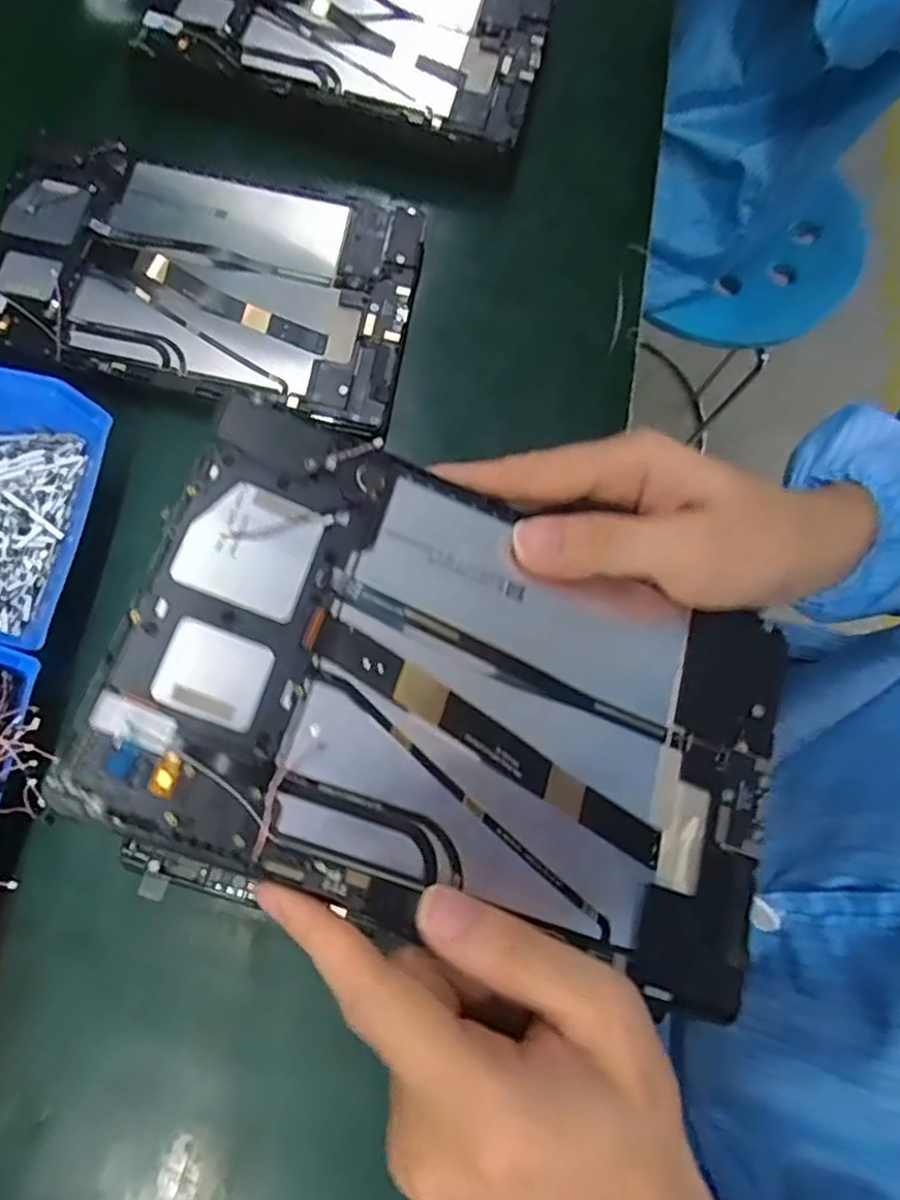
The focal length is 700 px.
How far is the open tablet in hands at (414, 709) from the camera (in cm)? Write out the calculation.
Opposite edges: (119, 629), (756, 873)
True span ≈ 23.7 cm
Apparent span = √((756 - 119)² + (873 - 629)²) = 682 px
Depth = focal length · true span / apparent span = 700 · 23.7 / 682 = 24.3 cm
